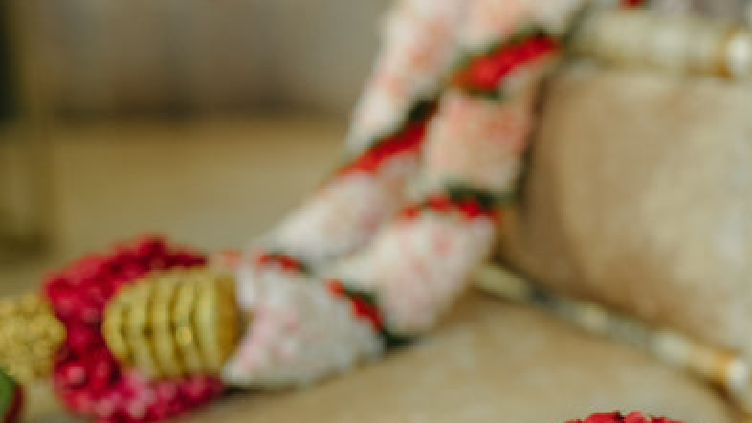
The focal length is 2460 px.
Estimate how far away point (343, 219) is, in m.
2.038
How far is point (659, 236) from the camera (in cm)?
189.0
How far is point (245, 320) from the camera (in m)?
1.777
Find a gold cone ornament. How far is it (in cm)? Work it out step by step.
Pixel: (175, 322)
Edge pixels: (104, 333), (238, 311)
Size in the image = √((238 − 104)² + (333 − 311)²) = 136 px
Actual size ≈ 9.6 cm
Distance = focal length × actual size ÷ size in the image = 2460 × 9.6 ÷ 136 = 173.6 cm
